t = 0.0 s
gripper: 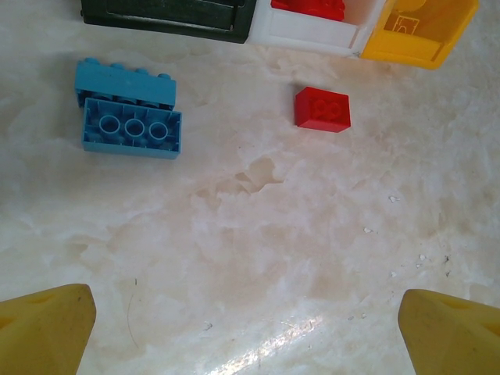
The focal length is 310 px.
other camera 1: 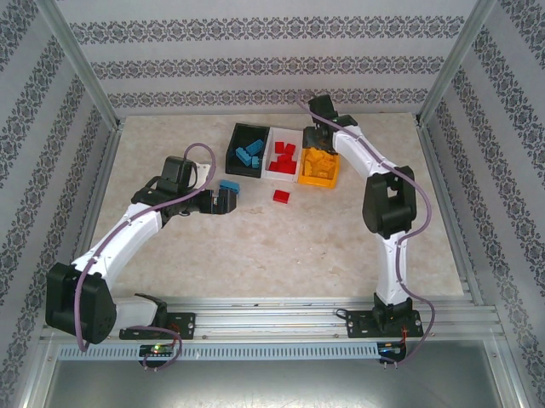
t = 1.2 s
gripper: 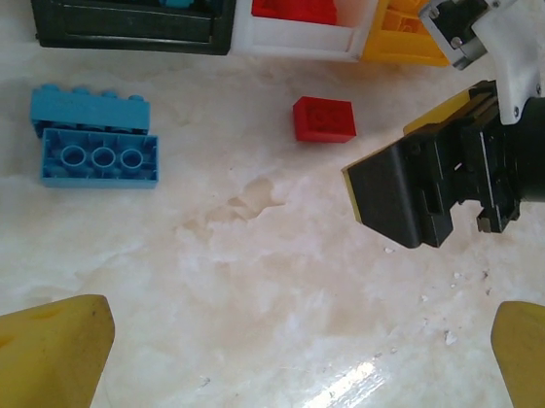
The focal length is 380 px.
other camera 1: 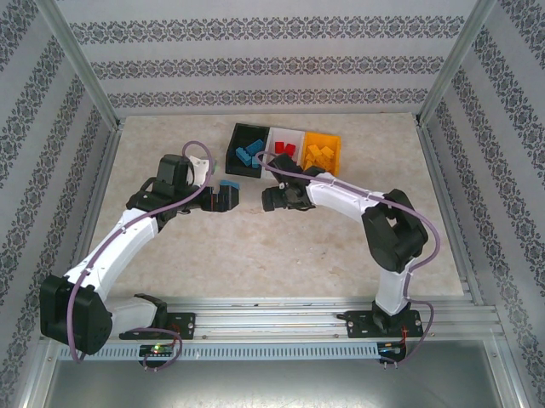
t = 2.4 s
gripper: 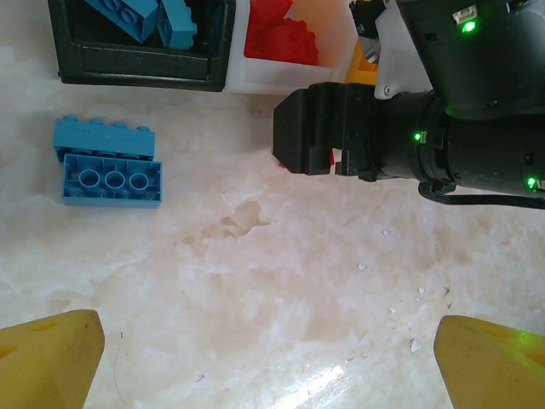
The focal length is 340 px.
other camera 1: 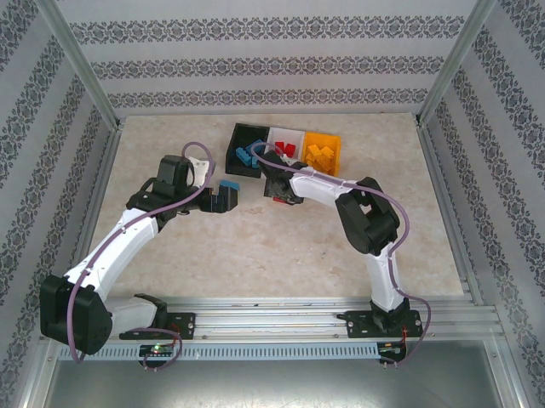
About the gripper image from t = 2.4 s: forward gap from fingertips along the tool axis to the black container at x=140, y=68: 19.7 centimetres
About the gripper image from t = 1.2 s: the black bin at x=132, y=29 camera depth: 24.7 centimetres
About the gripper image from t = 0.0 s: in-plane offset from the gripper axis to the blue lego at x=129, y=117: left by 8.4 centimetres, up by 2.3 centimetres
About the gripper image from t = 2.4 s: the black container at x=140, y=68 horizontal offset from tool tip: left by 9.6 centimetres
